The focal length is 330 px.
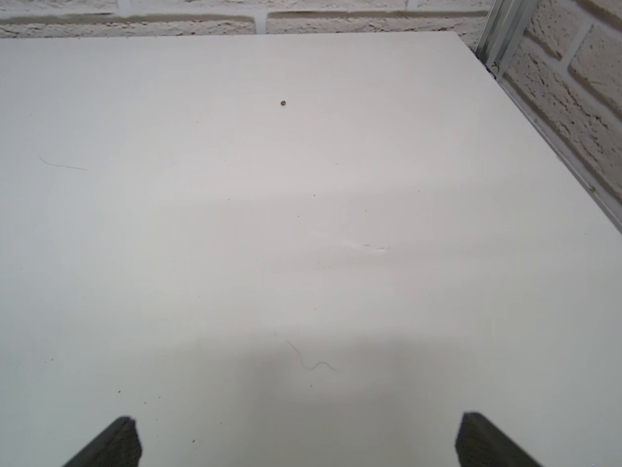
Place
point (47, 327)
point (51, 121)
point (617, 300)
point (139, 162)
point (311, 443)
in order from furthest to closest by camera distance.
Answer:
point (51, 121), point (139, 162), point (617, 300), point (47, 327), point (311, 443)

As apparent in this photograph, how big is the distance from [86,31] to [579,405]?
19.53 inches

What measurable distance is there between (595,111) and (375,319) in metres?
0.298

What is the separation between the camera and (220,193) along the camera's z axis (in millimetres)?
233

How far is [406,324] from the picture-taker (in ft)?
0.591

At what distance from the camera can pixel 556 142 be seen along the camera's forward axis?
1.155 feet

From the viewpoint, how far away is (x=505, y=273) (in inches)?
8.04

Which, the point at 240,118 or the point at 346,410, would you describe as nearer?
the point at 346,410

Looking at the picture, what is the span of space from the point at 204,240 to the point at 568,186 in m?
0.268

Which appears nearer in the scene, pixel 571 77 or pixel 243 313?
pixel 243 313

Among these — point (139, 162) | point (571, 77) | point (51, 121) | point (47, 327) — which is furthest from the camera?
point (571, 77)

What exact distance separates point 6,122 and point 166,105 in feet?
0.418

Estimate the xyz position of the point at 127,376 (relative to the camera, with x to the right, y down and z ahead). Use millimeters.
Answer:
(-88, 64, 155)

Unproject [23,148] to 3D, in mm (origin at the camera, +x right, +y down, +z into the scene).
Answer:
(-221, -60, 252)

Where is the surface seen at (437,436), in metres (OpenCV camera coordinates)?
(0.057, 0.085, 0.149)

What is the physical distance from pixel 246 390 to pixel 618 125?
35.9 cm

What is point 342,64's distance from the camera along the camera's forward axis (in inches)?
14.15

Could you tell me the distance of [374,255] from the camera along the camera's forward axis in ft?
0.677

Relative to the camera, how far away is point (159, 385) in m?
0.154

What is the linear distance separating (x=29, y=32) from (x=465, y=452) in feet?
1.604

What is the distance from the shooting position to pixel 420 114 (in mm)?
307

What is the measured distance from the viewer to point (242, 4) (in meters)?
0.360

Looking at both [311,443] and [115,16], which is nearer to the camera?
[311,443]
